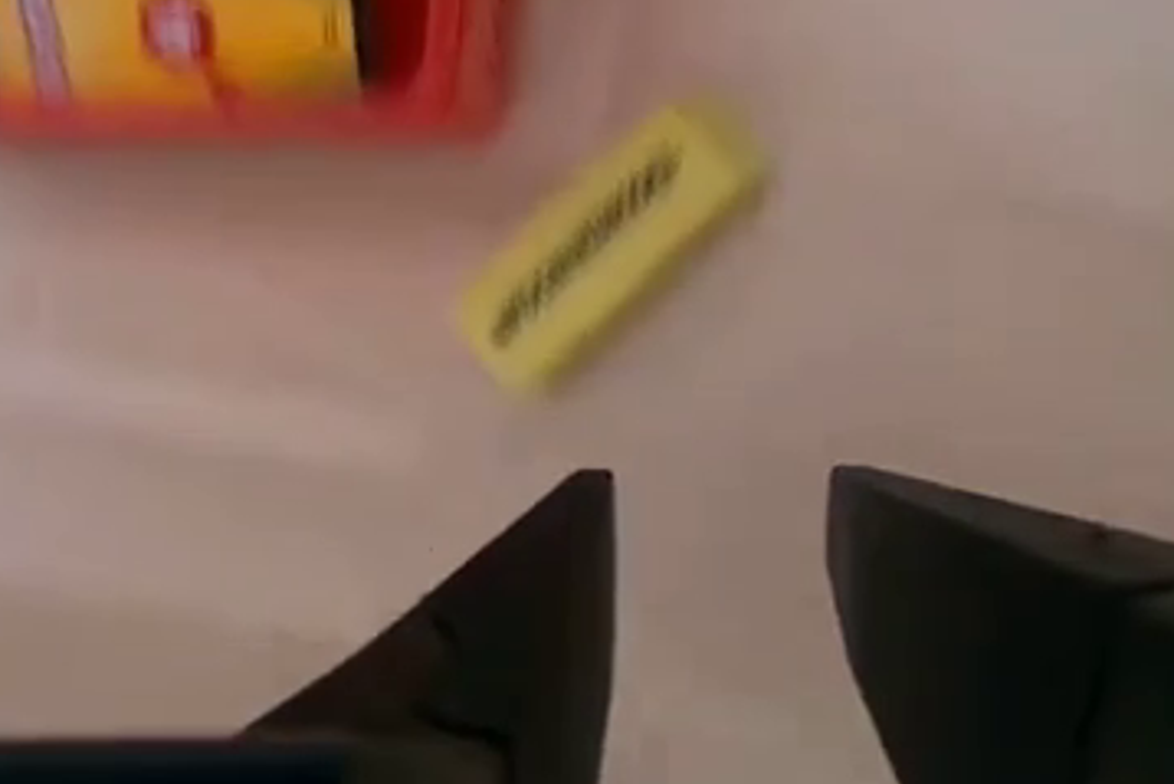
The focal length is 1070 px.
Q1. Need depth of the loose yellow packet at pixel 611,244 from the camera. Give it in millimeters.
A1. 183 millimeters or so.

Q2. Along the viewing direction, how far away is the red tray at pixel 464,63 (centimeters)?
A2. 17.7 centimeters.

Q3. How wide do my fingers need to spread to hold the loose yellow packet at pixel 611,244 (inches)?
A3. I'd say 0.9 inches.

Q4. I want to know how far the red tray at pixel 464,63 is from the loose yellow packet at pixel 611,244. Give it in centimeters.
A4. approx 3.9 centimeters

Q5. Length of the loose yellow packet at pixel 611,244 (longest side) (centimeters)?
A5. Roughly 6.1 centimeters.

